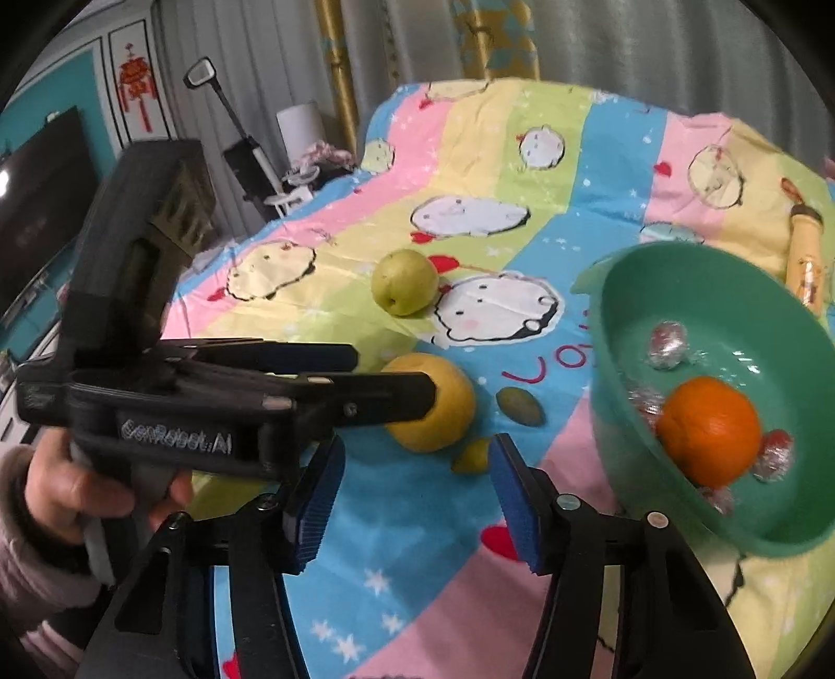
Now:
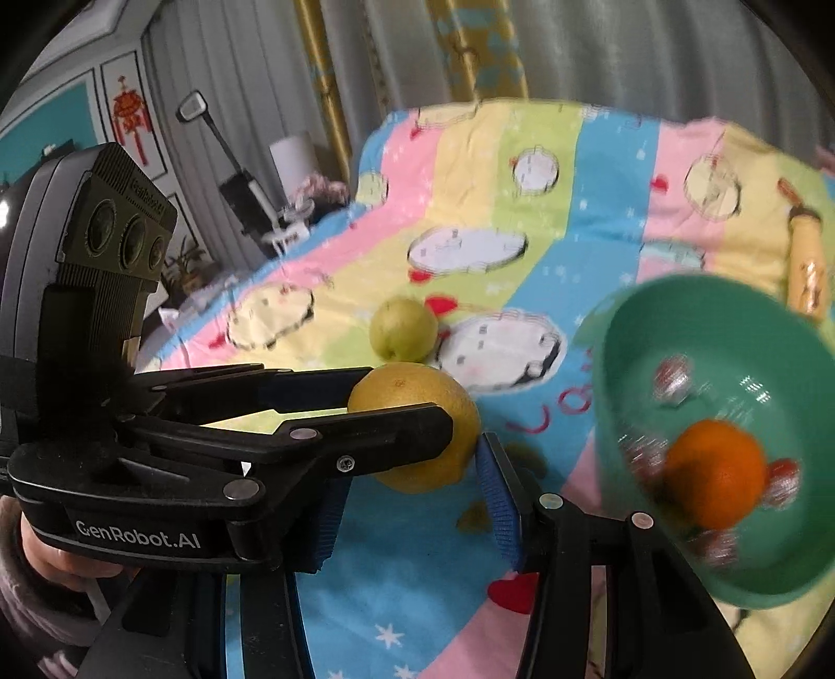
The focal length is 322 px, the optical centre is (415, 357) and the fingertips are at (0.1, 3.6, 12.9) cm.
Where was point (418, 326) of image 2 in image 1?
[420, 276]
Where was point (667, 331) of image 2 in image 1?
[663, 300]
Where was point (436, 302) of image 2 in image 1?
[437, 259]
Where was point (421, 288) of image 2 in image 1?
[423, 247]
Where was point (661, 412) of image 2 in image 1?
[656, 372]
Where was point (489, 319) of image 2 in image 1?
[489, 279]
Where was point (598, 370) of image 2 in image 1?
[595, 330]
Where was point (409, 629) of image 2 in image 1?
[399, 575]
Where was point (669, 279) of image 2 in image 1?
[666, 246]
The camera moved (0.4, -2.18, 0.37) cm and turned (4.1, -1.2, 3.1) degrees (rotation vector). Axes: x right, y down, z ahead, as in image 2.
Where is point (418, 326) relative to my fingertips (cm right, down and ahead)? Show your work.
Same point in image 1: (420, 276)
Lens distortion: too large to triangulate
Depth ≈ 25.0 cm
Right of the camera = (x - centre x) * depth / focal length = (418 - 415) * 25.0 / 322 = 0.2 cm
Down from the camera = (y - centre y) * depth / focal length = (326 - 357) * 25.0 / 322 = -2.4 cm
From the fingertips = (right, down, depth) - fingertips = (0.2, -2.4, 25.0) - (0.1, 3.6, 12.9) = (0.1, -6.0, 12.1) cm
Would the fingertips close on that exact spot? no
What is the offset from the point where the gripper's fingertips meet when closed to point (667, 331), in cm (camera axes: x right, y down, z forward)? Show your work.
Same point in image 1: (663, 300)
Lens distortion: too large to triangulate
Depth ≈ 17.3 cm
Right of the camera ≈ 17.5 cm
Down from the camera ≈ -1.7 cm
From the fingertips = (right, down, depth) - fingertips = (17.5, -1.7, 17.3) - (0.1, 3.6, 12.9) = (17.4, -5.3, 4.4) cm
Would the fingertips close on that exact spot? no
